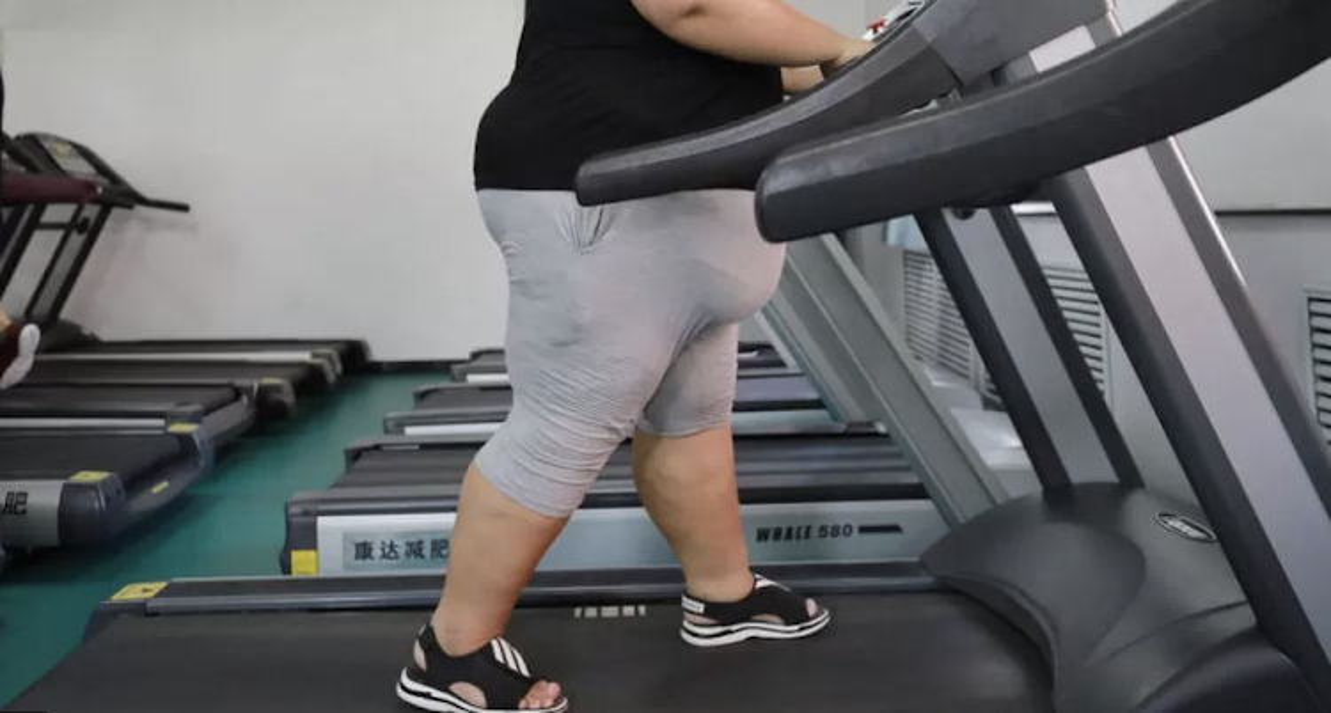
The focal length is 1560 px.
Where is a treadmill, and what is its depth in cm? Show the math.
Position in the image: (611, 517)
Edge pixels: (291, 517), (925, 501)
Span in the image = sqrt((925 - 291)**2 + (517 - 501)**2) = 634 px
Real span ~ 138.5 cm
Depth = focal length * real span / span in the image = 1560 * 138.5 / 634 = 340.8 cm
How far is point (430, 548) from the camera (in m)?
3.379
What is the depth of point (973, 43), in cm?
214.0
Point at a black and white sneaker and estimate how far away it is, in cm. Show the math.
Position in the image: (753, 618)
Edge pixels: (684, 623), (831, 612)
Span in the image = sqrt((831 - 684)**2 + (623 - 612)**2) = 147 px
Real span ~ 25.4 cm
Depth = focal length * real span / span in the image = 1560 * 25.4 / 147 = 269.6 cm
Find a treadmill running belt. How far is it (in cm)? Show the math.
Position in the image: (622, 462)
Edge pixels: (339, 483), (904, 456)
Span in the image = sqrt((904 - 339)**2 + (483 - 456)**2) = 566 px
Real span ~ 140.8 cm
Depth = focal length * real span / span in the image = 1560 * 140.8 / 566 = 388.1 cm
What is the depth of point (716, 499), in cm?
261.6
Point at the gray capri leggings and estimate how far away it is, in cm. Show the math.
Position in the image: (618, 329)
Edge pixels: (508, 495), (707, 194)
Span in the image = sqrt((707 - 508)**2 + (495 - 194)**2) = 361 px
Real span ~ 55.4 cm
Depth = focal length * real span / span in the image = 1560 * 55.4 / 361 = 239.4 cm
